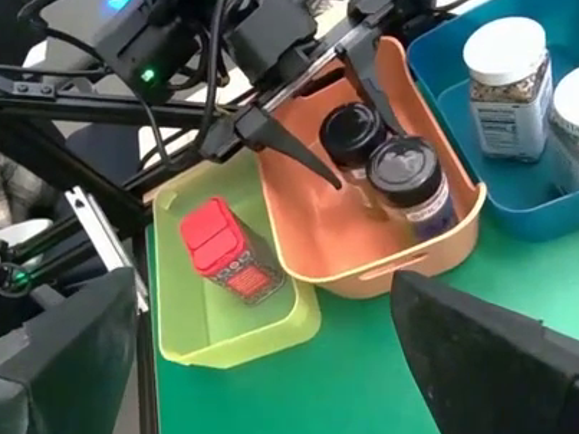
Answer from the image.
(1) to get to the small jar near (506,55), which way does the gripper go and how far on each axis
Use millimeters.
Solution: 169 to the right / 44 up / 213 forward
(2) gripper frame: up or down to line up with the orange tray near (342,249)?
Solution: down
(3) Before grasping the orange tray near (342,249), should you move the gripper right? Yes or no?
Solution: Yes
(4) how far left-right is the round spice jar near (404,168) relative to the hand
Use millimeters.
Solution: 103 to the right
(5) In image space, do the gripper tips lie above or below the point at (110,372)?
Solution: Above
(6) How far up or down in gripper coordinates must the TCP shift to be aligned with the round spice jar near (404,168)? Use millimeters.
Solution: 23 down
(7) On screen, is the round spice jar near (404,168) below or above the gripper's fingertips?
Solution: Above
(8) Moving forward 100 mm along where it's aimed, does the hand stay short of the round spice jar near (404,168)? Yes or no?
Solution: Yes
